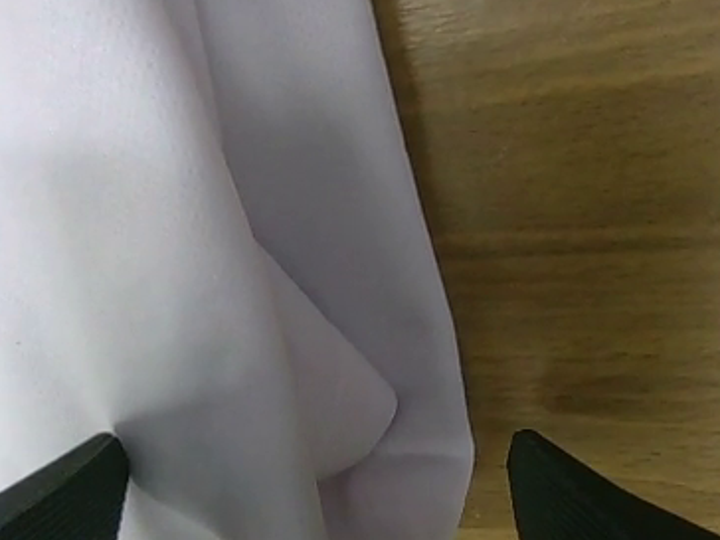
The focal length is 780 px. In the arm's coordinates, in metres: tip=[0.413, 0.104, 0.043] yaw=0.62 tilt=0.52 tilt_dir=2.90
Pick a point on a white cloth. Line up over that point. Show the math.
White cloth: pixel (58, 179)
Where the gripper would land: (312, 449)
Gap right in the image ≈ -0.042 m
Gap up in the image ≈ 0.052 m
Image right, in the arm's axes = (cos(yaw), sin(yaw)) = (cos(0.62), sin(0.62)) = (0.814, 0.581)
Image up, in the arm's axes = (-sin(yaw), cos(yaw)) = (-0.581, 0.814)
Move = gap right · image right + gap up · image up = -0.042 · (0.814, 0.581) + 0.052 · (-0.581, 0.814) = (-0.064, 0.018) m
Target = tip + move = (0.413, 0.104) + (-0.064, 0.018) = (0.349, 0.122) m
Length of the move = √((-0.064)² + 0.018²) = 0.066 m
Lined up before moving (within 0.02 m)? 0.066 ≥ 0.02, so no
